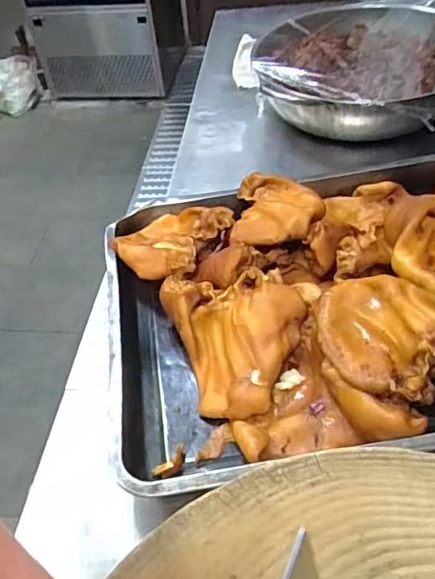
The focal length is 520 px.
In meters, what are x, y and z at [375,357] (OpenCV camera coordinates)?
(0.137, 0.060, 0.454)

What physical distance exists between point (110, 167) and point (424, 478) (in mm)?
2205

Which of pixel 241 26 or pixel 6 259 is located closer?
pixel 241 26

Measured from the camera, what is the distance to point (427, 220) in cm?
54.3

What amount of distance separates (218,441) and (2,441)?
116.1 centimetres

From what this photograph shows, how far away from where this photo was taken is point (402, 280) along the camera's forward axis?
50.0 centimetres

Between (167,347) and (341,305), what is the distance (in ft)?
0.680

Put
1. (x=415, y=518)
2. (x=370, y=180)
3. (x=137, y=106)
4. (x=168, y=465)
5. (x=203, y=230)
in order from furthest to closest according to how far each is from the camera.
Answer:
(x=137, y=106) → (x=370, y=180) → (x=203, y=230) → (x=168, y=465) → (x=415, y=518)

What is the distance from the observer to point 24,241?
2.059 meters

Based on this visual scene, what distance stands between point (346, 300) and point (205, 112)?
0.603m

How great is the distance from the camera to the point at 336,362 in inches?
18.17

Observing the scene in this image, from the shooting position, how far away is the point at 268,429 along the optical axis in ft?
1.602

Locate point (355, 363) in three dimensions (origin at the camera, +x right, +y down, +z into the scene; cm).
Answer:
(11.9, 6.5, 45.3)

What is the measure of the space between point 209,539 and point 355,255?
0.306 meters

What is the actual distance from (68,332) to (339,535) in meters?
1.460

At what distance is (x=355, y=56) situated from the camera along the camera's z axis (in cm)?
87.6

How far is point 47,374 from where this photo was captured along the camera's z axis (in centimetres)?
161.0

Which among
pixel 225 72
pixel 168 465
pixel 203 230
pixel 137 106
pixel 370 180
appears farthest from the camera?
pixel 137 106

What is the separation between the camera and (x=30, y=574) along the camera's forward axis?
0.981ft

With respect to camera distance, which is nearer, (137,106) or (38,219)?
(38,219)

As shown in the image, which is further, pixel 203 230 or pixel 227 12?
pixel 227 12

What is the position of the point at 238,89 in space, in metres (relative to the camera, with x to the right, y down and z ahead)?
(0.039, -0.383, 1.011)

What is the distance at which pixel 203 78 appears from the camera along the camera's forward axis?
105.6 cm
